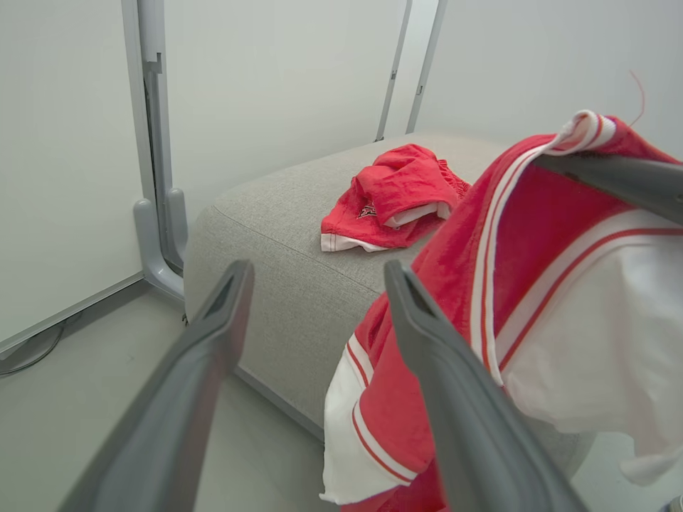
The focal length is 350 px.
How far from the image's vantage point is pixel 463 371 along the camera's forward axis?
0.07m

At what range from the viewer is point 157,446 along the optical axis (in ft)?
0.18

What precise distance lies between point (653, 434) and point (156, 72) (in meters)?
0.76

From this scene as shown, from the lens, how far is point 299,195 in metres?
0.51

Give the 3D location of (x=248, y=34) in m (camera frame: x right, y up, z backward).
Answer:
(-0.202, 0.481, -0.724)

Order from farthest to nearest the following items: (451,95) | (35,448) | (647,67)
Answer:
(451,95) → (647,67) → (35,448)

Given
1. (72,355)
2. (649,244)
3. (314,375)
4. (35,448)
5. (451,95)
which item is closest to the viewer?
(649,244)

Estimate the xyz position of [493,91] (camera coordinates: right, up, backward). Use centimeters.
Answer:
(54.7, 59.6, -124.4)

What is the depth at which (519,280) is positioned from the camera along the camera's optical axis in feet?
0.66

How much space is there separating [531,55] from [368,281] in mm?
1191

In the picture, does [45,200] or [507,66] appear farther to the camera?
[507,66]

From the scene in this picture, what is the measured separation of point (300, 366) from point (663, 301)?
0.37 meters

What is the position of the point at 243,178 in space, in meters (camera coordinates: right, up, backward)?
(-0.261, 0.205, -0.908)

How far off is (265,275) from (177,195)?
1.397ft

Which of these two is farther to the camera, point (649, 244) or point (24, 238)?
point (24, 238)

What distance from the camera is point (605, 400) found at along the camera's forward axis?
18.1cm

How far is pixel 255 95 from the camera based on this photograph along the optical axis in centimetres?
81.9

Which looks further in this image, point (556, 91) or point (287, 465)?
point (556, 91)

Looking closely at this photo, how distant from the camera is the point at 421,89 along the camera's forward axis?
138.9cm

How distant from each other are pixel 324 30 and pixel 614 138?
1.00 metres

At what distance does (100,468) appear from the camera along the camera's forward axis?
0.05 metres

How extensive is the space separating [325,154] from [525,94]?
0.72m

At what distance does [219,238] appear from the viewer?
47.1 cm
